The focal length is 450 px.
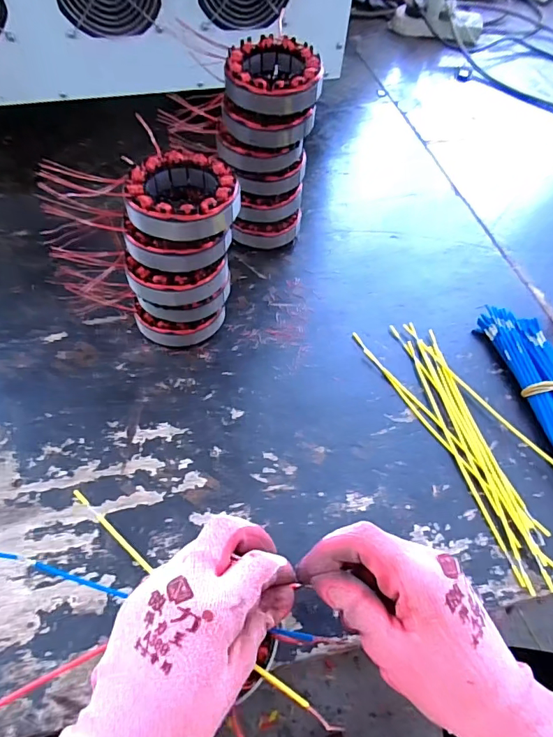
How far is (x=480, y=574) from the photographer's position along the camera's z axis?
33.8 centimetres

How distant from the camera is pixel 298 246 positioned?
0.549 metres

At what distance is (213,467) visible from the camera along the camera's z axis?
37.8cm

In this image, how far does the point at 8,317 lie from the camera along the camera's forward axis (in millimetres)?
464

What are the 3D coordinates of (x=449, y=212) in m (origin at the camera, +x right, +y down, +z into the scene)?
(0.223, -0.201, 0.585)

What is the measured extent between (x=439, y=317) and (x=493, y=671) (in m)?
0.338

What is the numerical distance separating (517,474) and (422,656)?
21.3 centimetres

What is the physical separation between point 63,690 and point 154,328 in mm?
279

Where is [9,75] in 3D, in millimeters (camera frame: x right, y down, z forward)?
(-324, -356, 550)

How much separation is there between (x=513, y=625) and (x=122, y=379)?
831 mm

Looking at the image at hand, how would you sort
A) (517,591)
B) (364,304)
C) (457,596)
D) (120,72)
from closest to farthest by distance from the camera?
(457,596) < (517,591) < (364,304) < (120,72)

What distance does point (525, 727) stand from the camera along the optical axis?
8.42 inches

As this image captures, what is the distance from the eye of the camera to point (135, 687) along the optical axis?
0.209m

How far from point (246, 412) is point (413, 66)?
77.9 centimetres

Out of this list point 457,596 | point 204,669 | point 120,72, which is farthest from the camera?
point 120,72

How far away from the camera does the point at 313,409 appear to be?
41.6 cm

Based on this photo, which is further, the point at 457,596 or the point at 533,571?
the point at 533,571

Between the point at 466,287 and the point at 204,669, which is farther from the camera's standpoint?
the point at 466,287

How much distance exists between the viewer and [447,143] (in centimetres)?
66.9

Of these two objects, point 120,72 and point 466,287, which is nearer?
point 466,287

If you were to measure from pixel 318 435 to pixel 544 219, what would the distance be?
0.436 meters

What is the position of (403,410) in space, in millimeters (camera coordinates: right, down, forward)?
(118, 39, 420)

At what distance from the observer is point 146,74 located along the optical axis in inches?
23.12
